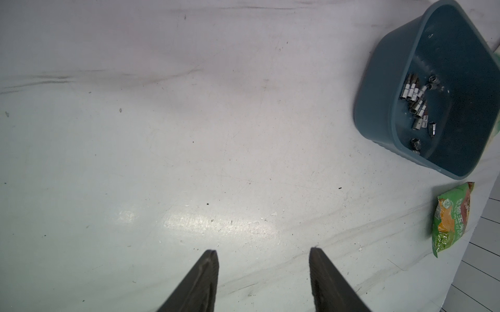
How far ahead along the tool axis is the box @ (378, 108) from the TCP?
Answer:
Still 151 mm.
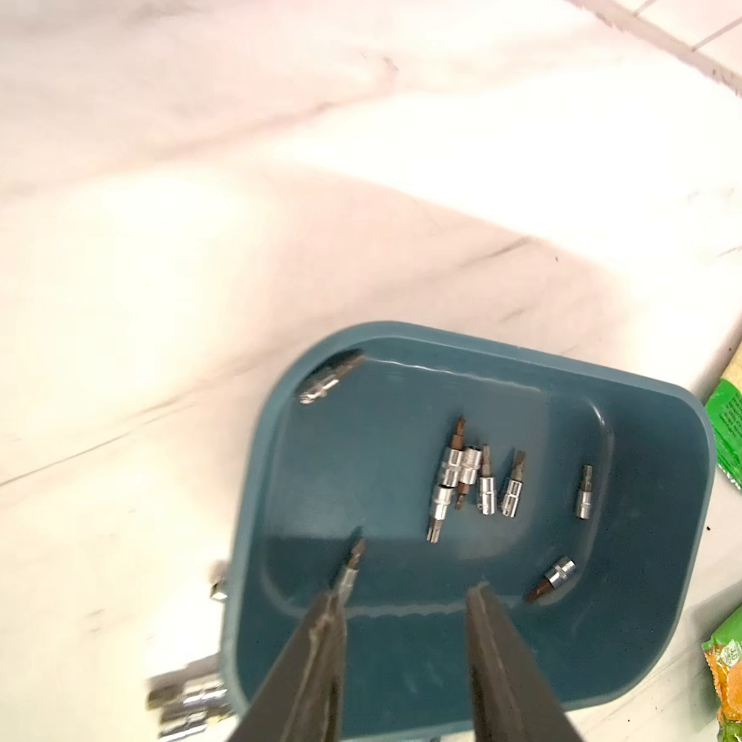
How far ahead along the tool axis is the storage box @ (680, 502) from the TCP?
Answer:
Still 112 mm.
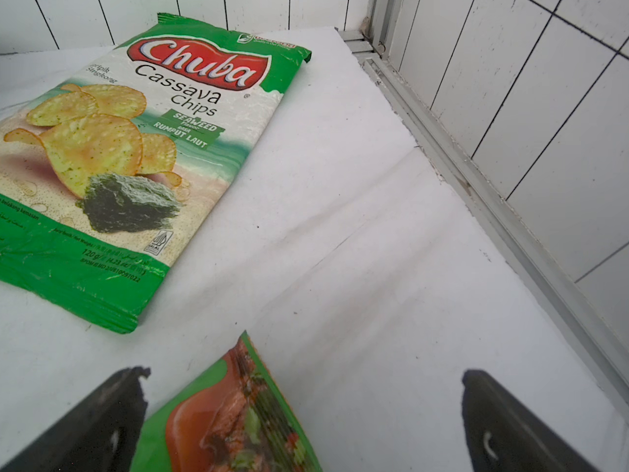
How far ahead along the tool axis is the green Chuba chip bag @ (100, 161) from the TCP?
Answer:
Still 146 mm.
